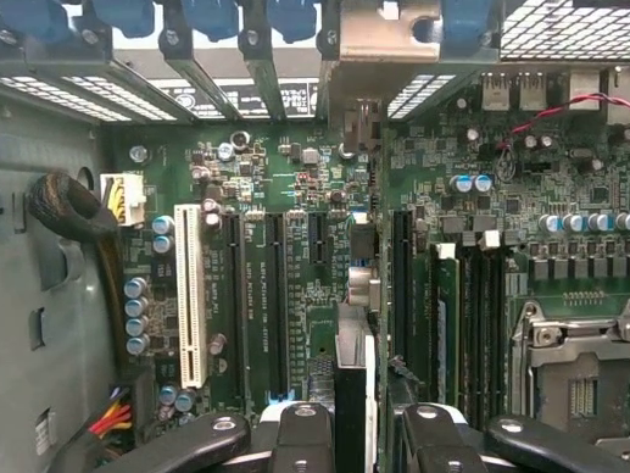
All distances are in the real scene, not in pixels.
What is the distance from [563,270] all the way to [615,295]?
3.5 cm

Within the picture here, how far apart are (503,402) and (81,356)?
0.663ft

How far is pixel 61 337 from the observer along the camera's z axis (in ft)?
0.64

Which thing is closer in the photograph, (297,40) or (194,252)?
(297,40)

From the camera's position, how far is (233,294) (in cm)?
23.4

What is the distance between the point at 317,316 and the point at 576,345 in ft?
0.44

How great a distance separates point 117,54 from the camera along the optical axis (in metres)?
0.13

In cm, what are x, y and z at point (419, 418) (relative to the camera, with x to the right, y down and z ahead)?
(2.3, 4.1, 10.7)

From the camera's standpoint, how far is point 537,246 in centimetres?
23.8

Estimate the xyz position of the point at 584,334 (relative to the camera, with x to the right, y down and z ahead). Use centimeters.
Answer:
(13.8, 5.0, 23.9)

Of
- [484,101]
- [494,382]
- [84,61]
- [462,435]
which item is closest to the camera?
[462,435]

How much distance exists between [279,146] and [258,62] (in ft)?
0.35

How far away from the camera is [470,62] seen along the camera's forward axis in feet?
0.41

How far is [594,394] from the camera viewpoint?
24.4cm

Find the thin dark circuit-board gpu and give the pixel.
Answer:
(355, 398)

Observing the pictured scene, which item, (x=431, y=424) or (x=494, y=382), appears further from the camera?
(x=494, y=382)

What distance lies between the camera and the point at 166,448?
92 mm

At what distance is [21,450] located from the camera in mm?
168
